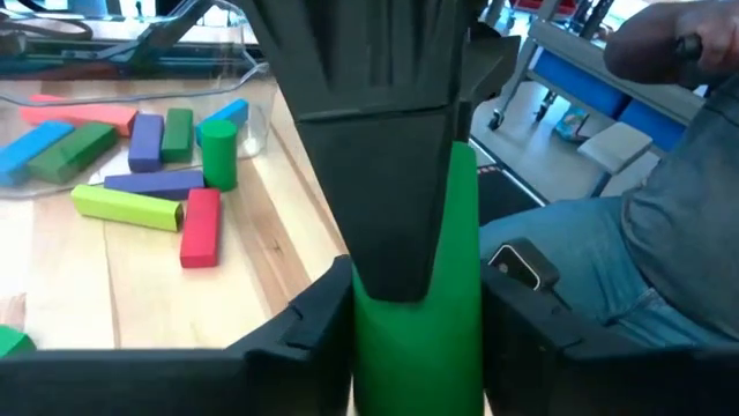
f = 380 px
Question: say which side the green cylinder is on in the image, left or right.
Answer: Left

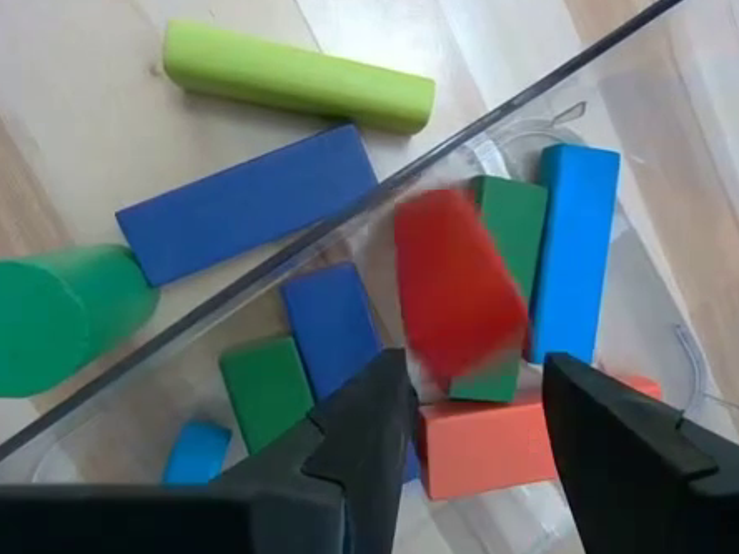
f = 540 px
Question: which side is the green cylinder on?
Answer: Left

